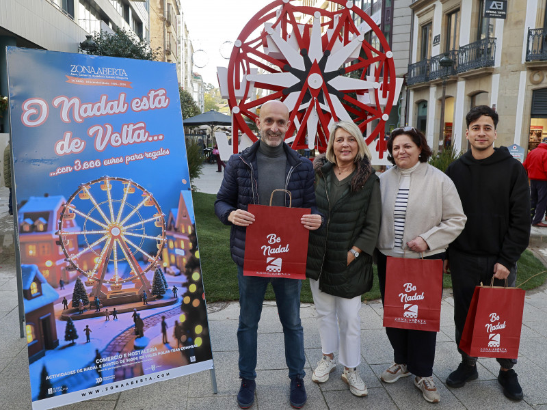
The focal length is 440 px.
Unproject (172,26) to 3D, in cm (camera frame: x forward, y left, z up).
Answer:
(5868, 1349, 2395)

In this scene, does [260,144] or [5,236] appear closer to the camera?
[260,144]

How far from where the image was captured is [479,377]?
129 inches

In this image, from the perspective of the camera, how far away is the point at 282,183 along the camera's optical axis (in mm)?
2810

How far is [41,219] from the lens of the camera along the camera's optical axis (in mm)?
2549

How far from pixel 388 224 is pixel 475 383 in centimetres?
138

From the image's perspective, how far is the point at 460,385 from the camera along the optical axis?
3.13 m

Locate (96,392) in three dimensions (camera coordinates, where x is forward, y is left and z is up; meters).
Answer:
(2.62, 1.05, -1.12)

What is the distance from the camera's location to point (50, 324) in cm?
254

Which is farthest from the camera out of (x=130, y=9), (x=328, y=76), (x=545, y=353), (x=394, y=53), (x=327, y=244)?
(x=130, y=9)

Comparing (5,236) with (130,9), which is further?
(130,9)

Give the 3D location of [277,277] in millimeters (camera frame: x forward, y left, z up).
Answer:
(2723, -29, -450)

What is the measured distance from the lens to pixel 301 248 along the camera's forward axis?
2.69 metres

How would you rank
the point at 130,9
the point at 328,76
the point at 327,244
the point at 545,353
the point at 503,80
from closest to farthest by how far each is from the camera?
the point at 327,244 < the point at 545,353 < the point at 328,76 < the point at 503,80 < the point at 130,9

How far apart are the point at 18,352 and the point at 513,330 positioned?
371 cm

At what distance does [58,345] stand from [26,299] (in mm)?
324

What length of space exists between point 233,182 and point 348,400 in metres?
1.68

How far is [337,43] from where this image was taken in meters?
6.78

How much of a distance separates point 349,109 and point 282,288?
607 centimetres

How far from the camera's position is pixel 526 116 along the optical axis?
17.2 m

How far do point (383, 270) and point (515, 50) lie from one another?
17.8 metres

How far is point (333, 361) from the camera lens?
10.8 feet
